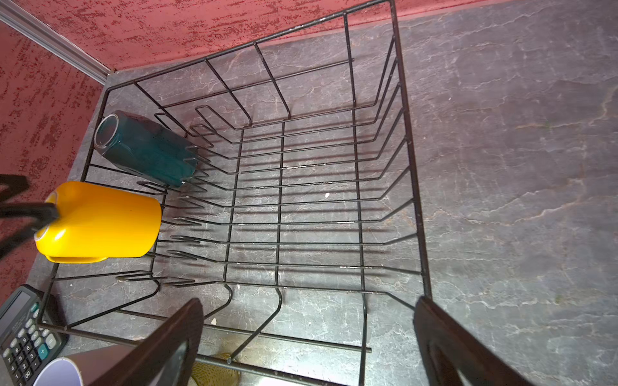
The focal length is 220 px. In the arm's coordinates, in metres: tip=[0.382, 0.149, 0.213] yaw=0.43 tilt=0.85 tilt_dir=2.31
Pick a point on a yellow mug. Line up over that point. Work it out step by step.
Yellow mug: pixel (100, 221)
Going straight down, the gripper lands at: (358, 285)
Error right in the picture ≈ -0.269 m
Error up in the picture ≈ 0.063 m
Picture right, in the arm's axes = (cos(yaw), sin(yaw)) = (cos(0.43), sin(0.43)) = (0.909, 0.417)
Picture up, in the arm's axes = (-sin(yaw), cos(yaw)) = (-0.417, 0.909)
Move = error right × picture right + error up × picture up = -0.269 × (0.909, 0.417) + 0.063 × (-0.417, 0.909) = (-0.271, -0.055) m
Goal = tip + move = (0.382, 0.149) + (-0.271, -0.055) = (0.111, 0.094) m
Length of the move = √((-0.271)² + (-0.055)²) = 0.277 m
Lined up to begin with (within 0.02 m)? 0.277 ≥ 0.02, so no
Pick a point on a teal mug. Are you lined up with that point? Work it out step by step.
Teal mug: pixel (147, 147)
Going straight down, the gripper lands at: (358, 285)
Error right in the picture ≈ -0.261 m
Error up in the picture ≈ 0.164 m
Picture right, in the arm's axes = (cos(yaw), sin(yaw)) = (cos(0.43), sin(0.43)) = (0.909, 0.417)
Picture up, in the arm's axes = (-sin(yaw), cos(yaw)) = (-0.417, 0.909)
Move = error right × picture right + error up × picture up = -0.261 × (0.909, 0.417) + 0.164 × (-0.417, 0.909) = (-0.306, 0.040) m
Goal = tip + move = (0.382, 0.149) + (-0.306, 0.040) = (0.076, 0.189) m
Length of the move = √((-0.306)² + 0.040²) = 0.309 m
Lined up (within 0.02 m)? 0.309 ≥ 0.02, so no
